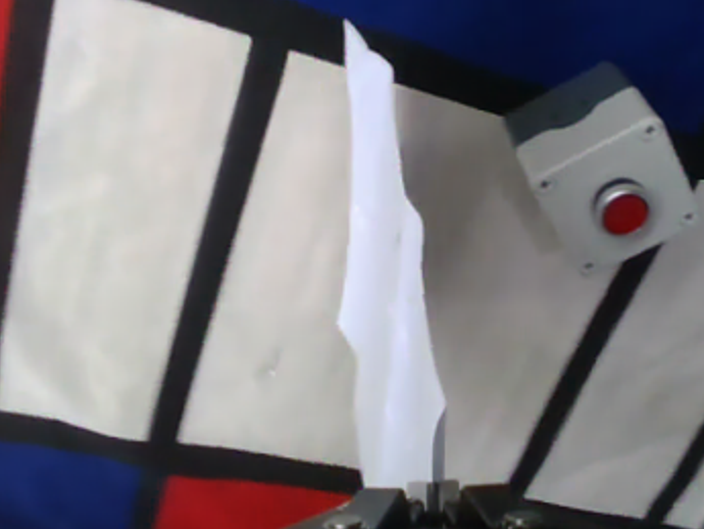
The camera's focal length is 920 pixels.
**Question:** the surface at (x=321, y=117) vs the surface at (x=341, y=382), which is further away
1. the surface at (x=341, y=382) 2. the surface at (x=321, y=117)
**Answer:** 1

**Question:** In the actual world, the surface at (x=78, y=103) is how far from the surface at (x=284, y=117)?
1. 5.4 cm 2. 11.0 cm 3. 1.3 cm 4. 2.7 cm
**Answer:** 2

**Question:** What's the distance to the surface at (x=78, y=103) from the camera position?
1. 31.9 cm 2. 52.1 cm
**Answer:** 2

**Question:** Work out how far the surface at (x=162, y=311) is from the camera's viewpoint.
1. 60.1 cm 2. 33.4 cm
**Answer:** 1

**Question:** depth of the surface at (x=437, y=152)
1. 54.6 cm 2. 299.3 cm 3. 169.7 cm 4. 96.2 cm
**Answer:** 1

